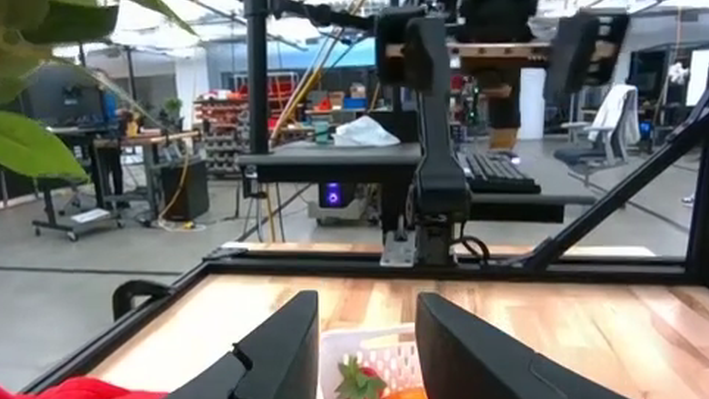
How far away from the viewer does the spot at pixel (530, 357) sit?
I'd say 2.9 in.
What's the depth to the spot at pixel (325, 324)?
I'd say 25.7 in.
please estimate depth for the spot at pixel (355, 284)
It's about 31.6 in away.
what depth is the spot at pixel (620, 348) at
Approximately 23.4 in.
How far off is the spot at pixel (634, 337) from whoever took this picture?
About 24.4 in.
how far apart the spot at pixel (530, 357) and the spot at pixel (106, 349)
Somewhere around 25.0 in.
depth from camera for the spot at pixel (172, 214)
162.3 in.
